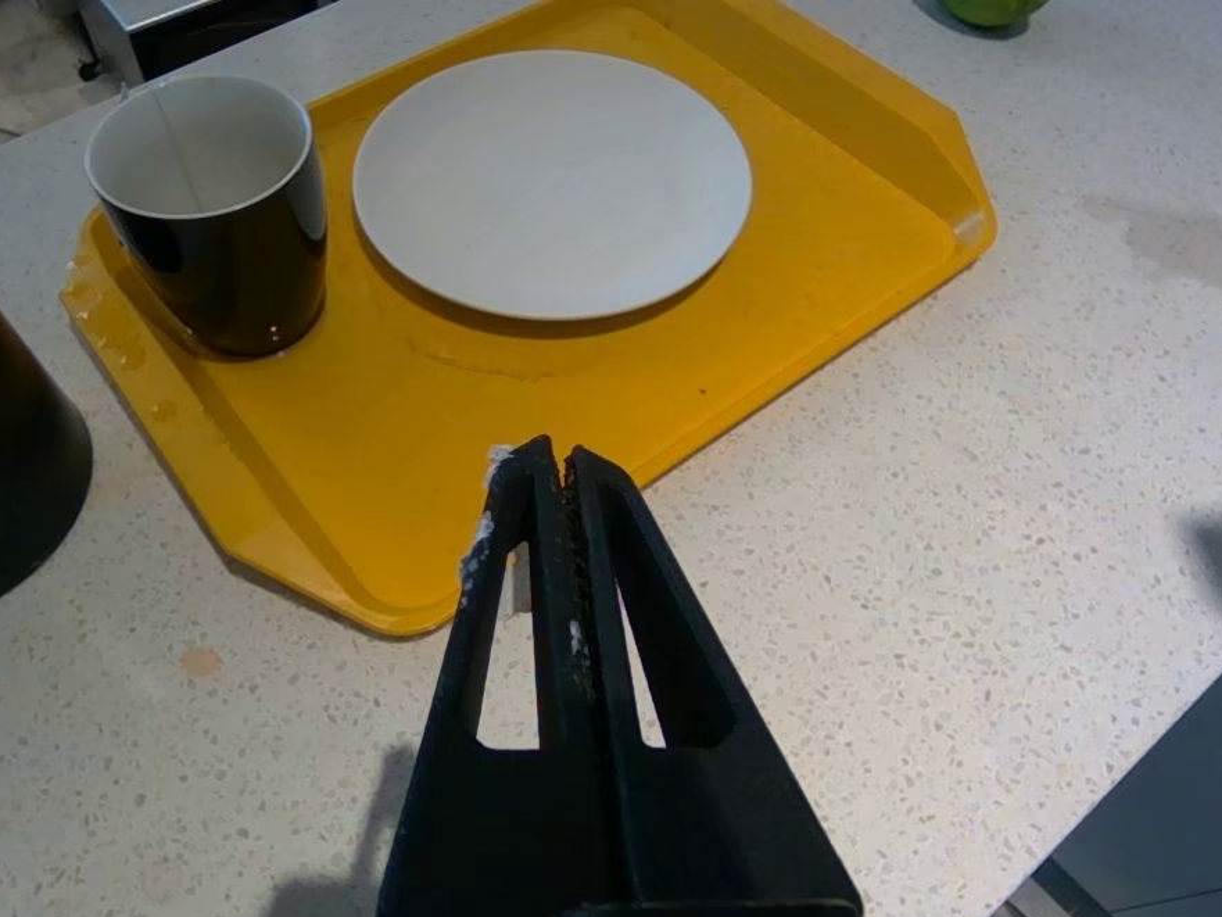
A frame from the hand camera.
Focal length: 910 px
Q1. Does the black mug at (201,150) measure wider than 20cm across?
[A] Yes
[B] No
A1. B

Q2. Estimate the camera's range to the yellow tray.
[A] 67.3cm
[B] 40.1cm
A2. B

